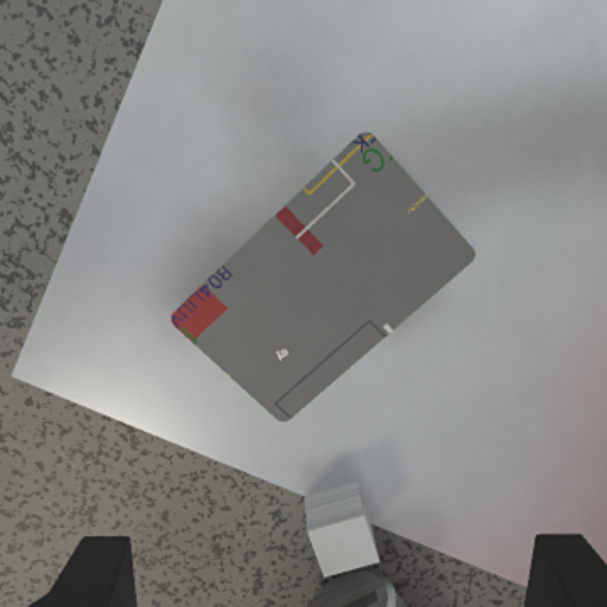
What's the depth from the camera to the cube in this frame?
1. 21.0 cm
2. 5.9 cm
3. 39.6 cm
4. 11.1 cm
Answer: 1
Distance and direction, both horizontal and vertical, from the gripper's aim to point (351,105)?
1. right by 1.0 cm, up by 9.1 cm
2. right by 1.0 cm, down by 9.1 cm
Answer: 1
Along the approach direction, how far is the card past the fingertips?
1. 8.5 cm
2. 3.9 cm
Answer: 1
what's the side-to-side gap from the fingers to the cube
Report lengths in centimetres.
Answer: Right by 0.8 cm.
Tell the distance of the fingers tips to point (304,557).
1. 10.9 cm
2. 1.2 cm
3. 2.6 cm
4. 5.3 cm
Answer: 1
